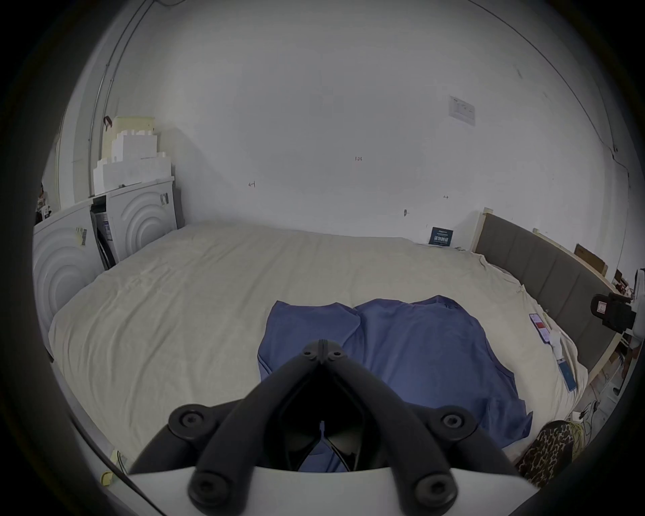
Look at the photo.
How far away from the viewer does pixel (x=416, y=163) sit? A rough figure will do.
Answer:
Roughly 38 inches.
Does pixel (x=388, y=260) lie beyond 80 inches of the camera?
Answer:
No.
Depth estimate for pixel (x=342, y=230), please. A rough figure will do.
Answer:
Roughly 47 inches.
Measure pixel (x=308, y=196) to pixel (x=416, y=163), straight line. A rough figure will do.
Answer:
Roughly 27 inches.
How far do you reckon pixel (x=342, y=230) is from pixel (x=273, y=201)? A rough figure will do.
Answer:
Roughly 19 inches.
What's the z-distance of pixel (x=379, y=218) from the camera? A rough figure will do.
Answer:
Roughly 45 inches.
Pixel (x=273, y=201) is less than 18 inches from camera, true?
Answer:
No.
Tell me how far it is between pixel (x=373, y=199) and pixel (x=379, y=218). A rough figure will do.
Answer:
Roughly 5 inches.
